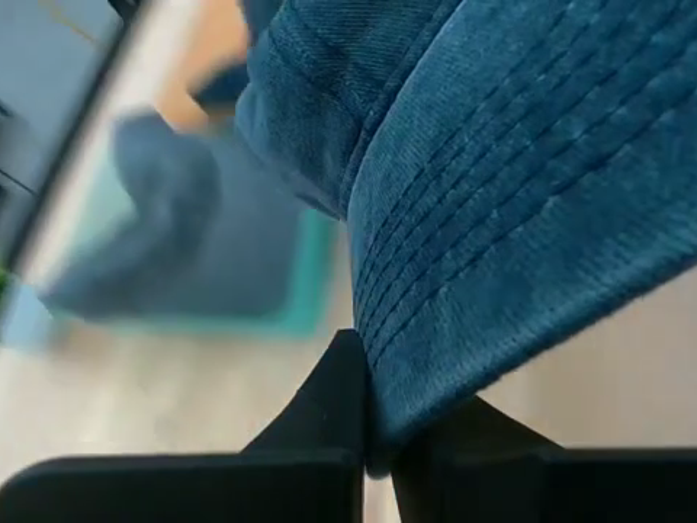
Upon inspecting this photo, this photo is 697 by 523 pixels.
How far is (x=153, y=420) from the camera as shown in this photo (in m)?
0.395

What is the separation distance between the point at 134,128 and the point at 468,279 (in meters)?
0.378

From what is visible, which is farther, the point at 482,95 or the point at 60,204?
the point at 60,204

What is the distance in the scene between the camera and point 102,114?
59.2 cm

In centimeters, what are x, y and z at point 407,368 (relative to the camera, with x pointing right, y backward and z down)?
(1.0, -7.9, 1.8)

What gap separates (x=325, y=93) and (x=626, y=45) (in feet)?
0.256

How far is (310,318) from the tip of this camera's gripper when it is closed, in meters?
0.271

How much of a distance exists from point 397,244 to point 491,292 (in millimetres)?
25

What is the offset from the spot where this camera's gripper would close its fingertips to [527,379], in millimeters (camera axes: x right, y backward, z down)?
(112, -200, 56)

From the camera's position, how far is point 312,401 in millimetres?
71

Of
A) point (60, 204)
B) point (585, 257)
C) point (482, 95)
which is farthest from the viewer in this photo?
point (60, 204)

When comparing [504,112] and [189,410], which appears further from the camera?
[189,410]

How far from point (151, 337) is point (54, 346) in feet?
0.427

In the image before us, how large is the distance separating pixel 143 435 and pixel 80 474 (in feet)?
1.360

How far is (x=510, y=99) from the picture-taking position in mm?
80

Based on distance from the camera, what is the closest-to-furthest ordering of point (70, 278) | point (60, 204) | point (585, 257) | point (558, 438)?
1. point (585, 257)
2. point (558, 438)
3. point (70, 278)
4. point (60, 204)

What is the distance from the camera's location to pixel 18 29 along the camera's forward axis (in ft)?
9.089

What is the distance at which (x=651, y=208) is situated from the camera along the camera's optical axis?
58mm

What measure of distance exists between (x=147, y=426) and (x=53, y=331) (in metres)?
0.176

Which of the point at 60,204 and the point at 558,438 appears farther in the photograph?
the point at 60,204

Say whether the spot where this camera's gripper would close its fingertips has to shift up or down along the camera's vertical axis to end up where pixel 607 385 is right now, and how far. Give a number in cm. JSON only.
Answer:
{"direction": "down", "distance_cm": 5.5}

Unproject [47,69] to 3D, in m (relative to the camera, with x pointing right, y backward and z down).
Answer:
(-1.665, -2.490, -1.065)

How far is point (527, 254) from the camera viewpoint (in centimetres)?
6.9

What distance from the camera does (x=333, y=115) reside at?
13.0 cm

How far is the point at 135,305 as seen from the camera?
1.179 ft

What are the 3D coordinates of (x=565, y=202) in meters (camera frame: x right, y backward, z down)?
(0.030, -0.067, -0.008)

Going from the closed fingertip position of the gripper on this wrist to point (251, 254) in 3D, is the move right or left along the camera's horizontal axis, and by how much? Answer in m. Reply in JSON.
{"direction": "left", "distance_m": 0.078}
